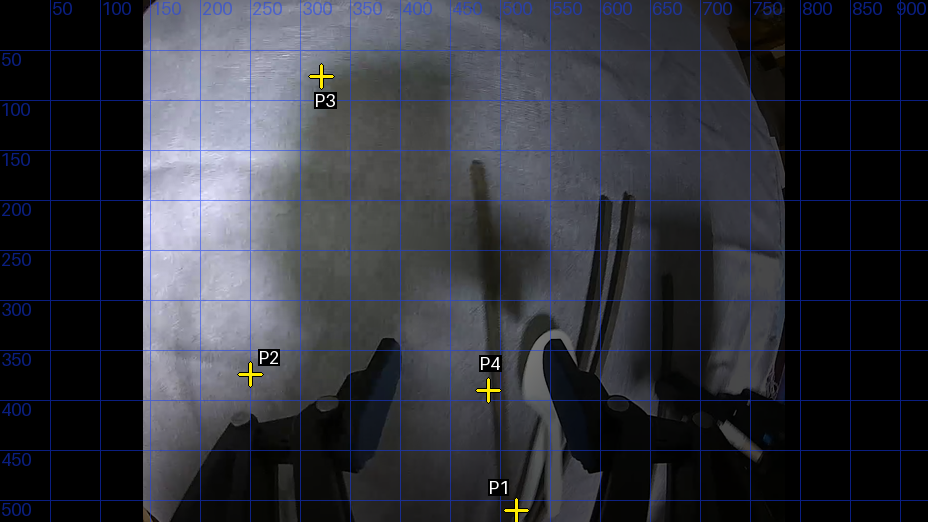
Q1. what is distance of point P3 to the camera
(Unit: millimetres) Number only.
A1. 142

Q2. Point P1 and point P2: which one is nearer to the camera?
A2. point P2

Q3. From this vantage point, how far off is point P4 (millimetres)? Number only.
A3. 165

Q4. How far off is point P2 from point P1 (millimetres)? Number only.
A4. 207

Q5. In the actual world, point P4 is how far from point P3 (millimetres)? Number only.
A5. 210

